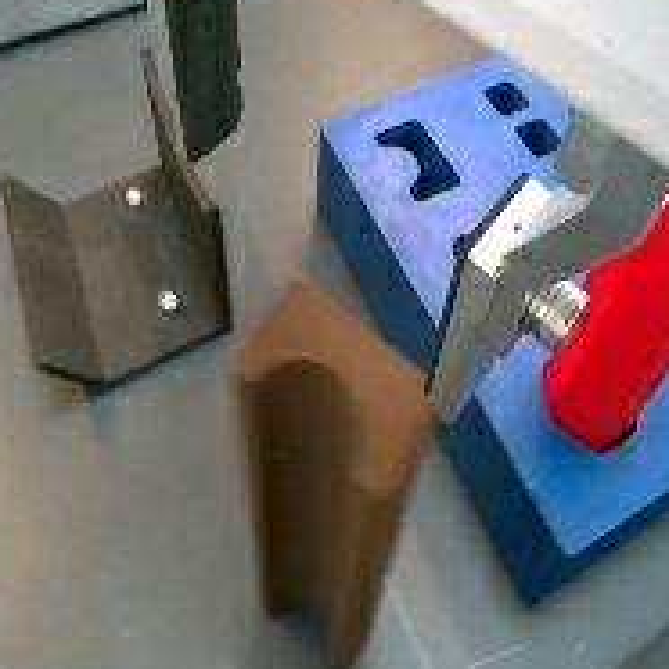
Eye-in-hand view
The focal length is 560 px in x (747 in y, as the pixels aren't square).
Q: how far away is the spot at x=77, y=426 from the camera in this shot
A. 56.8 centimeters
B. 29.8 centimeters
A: B
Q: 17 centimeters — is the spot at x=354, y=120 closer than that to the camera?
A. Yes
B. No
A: B
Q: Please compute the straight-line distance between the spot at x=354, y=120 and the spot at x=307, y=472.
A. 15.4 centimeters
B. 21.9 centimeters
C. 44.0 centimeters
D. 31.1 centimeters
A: B
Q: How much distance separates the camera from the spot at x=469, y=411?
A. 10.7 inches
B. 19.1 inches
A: A
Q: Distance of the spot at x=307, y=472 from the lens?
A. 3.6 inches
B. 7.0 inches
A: B
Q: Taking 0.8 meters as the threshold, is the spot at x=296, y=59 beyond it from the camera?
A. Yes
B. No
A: B
